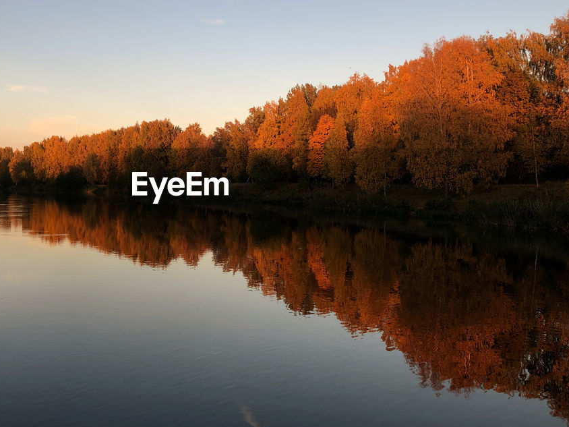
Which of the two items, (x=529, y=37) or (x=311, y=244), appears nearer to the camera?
(x=311, y=244)

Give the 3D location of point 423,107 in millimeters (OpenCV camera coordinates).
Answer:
(12837, -9939, 50025)

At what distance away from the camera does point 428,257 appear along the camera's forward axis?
27554 mm

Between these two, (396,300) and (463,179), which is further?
(463,179)

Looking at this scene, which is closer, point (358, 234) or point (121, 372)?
point (121, 372)

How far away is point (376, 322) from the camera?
51.5 feet

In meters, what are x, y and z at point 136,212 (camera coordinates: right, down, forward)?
(-18.02, -0.07, 62.61)

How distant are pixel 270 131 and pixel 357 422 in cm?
7118

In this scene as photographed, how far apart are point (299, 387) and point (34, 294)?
11.9 m

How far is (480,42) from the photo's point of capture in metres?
54.8

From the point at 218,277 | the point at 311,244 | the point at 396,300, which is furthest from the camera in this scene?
the point at 311,244

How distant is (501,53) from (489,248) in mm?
29266

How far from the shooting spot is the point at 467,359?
502 inches

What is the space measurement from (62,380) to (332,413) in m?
5.33

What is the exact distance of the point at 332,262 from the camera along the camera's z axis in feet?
84.2

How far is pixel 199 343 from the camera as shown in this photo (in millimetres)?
13210

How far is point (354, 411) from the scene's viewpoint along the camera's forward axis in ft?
32.3

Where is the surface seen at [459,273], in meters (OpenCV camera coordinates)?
(7.31, 2.50, 23.12)

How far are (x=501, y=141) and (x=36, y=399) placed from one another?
45.2 m

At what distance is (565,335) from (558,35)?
141 feet

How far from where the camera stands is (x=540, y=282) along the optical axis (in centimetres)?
2155

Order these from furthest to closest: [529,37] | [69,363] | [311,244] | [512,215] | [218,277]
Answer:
[529,37] > [512,215] > [311,244] > [218,277] > [69,363]

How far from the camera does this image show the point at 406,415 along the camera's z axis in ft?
32.0
